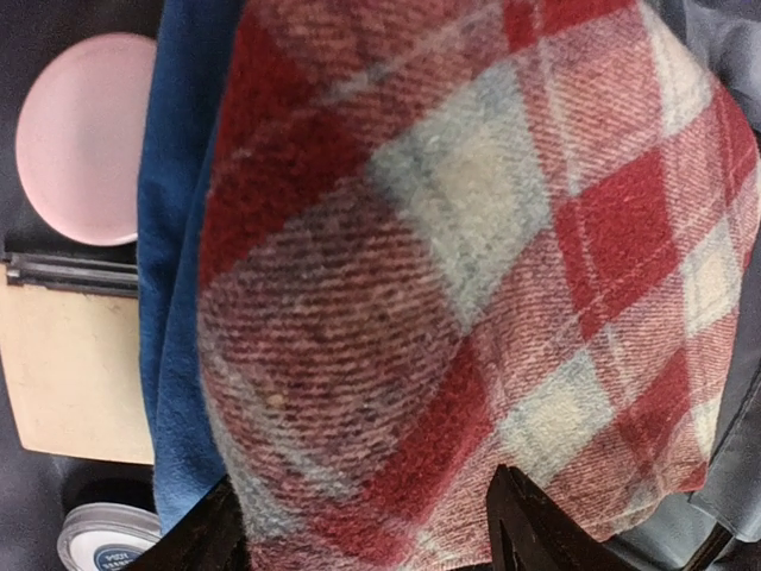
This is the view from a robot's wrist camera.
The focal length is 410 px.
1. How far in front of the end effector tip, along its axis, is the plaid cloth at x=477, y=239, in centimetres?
1.6 cm
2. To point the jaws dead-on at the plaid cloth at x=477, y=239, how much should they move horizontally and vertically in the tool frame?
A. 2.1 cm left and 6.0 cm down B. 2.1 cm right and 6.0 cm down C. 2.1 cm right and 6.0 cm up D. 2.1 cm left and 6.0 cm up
C.
